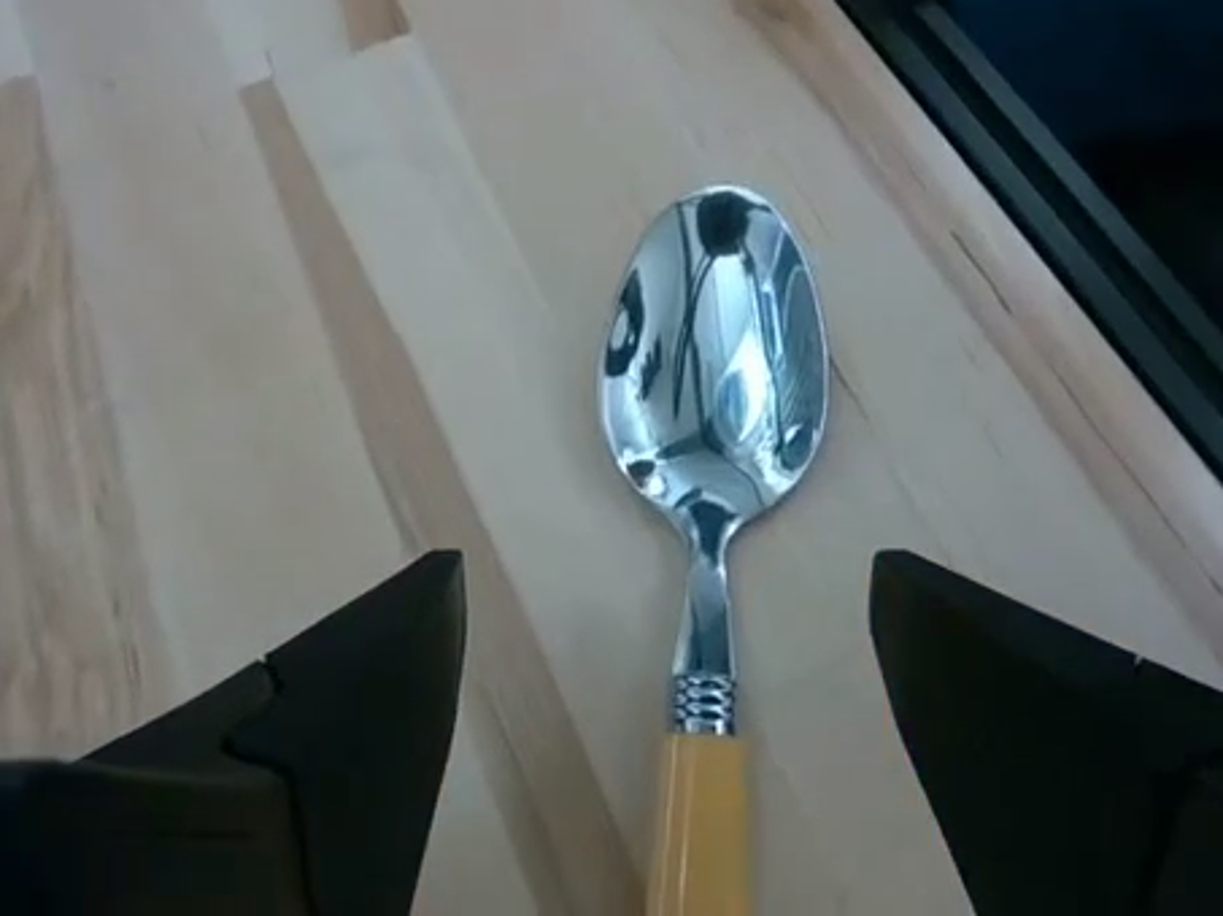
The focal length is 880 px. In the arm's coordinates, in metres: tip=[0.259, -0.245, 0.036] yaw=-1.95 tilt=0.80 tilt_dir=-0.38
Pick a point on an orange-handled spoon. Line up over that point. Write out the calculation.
Orange-handled spoon: at (714, 485)
Where the gripper would land: (651, 658)
Gap right in the picture ≈ 0.010 m
Gap up in the picture ≈ 0.026 m
Picture right, in the arm's axes = (cos(yaw), sin(yaw)) = (cos(-1.95), sin(-1.95)) = (-0.370, -0.929)
Picture up, in the arm's axes = (-sin(yaw), cos(yaw)) = (0.929, -0.370)
Move = gap right × picture right + gap up × picture up = 0.010 × (-0.370, -0.929) + 0.026 × (0.929, -0.370) = (0.020, -0.019) m
New position = tip + move = (0.259, -0.245) + (0.020, -0.019) = (0.279, -0.264) m
Length of the move = √(0.020² + (-0.019)²) = 0.028 m
Lined up before the move (within 0.02 m)? 0.028 ≥ 0.02, so no
